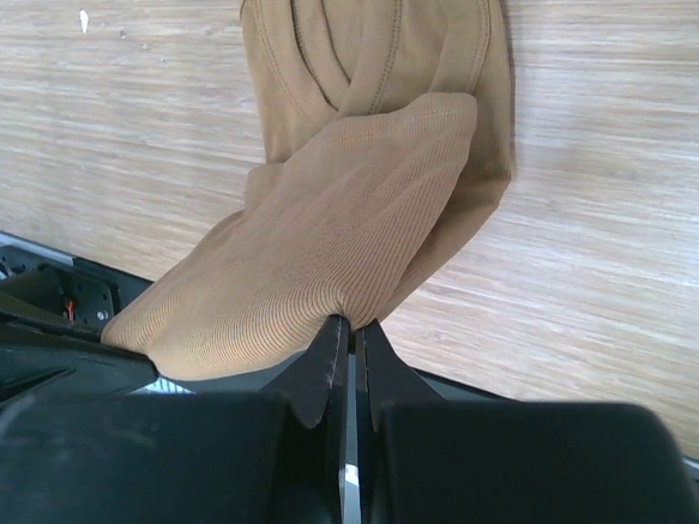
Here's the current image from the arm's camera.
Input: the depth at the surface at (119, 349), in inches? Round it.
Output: 9 inches
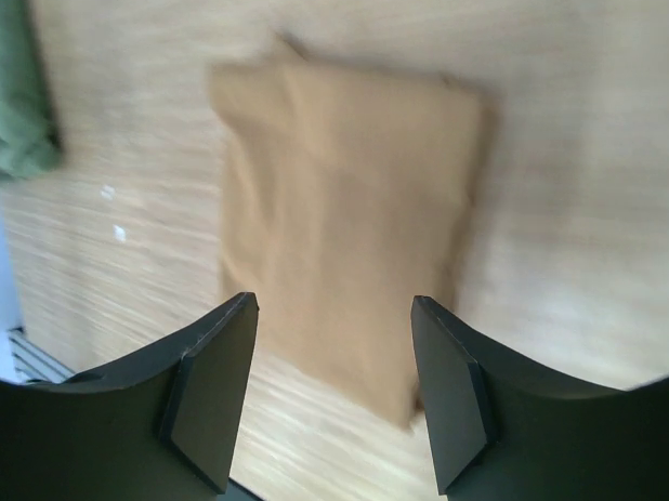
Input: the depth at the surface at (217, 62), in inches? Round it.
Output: 12 inches
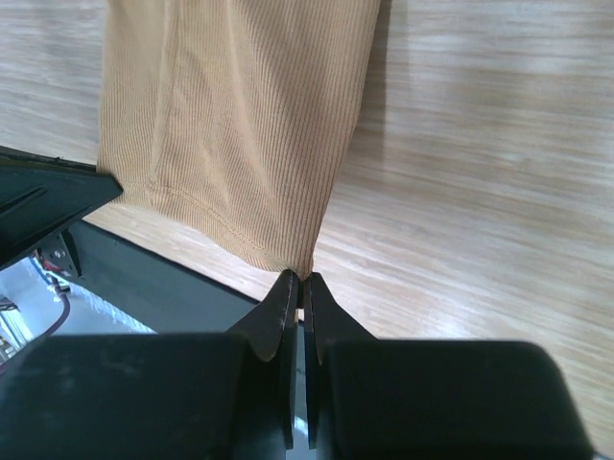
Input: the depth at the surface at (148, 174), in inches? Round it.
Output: 9 inches
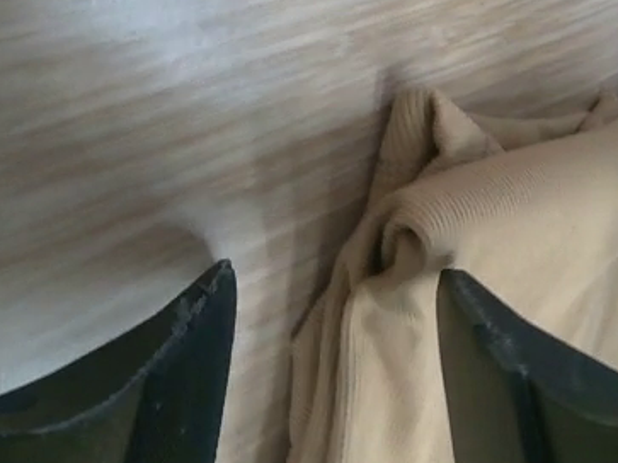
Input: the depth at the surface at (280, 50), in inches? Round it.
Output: 5 inches
